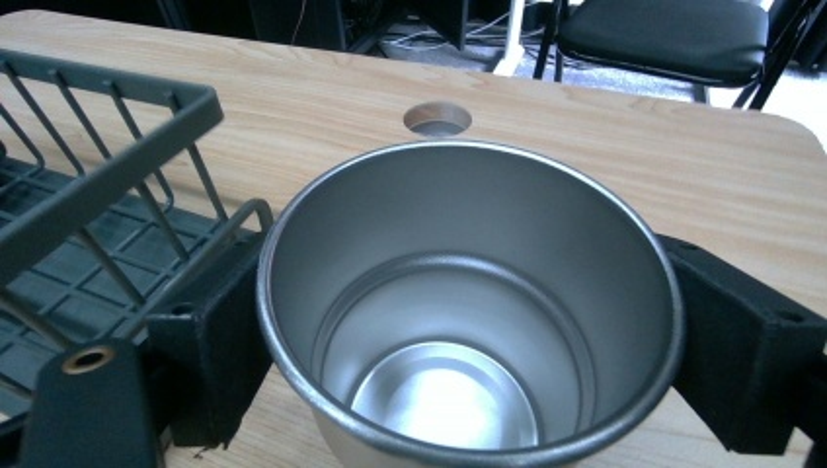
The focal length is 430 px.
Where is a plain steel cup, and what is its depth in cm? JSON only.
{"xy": [472, 312], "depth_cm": 12.3}
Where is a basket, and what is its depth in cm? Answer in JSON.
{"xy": [77, 207], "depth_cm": 9.8}
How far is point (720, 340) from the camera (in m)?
0.066
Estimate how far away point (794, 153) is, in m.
0.269
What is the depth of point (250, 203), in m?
0.155
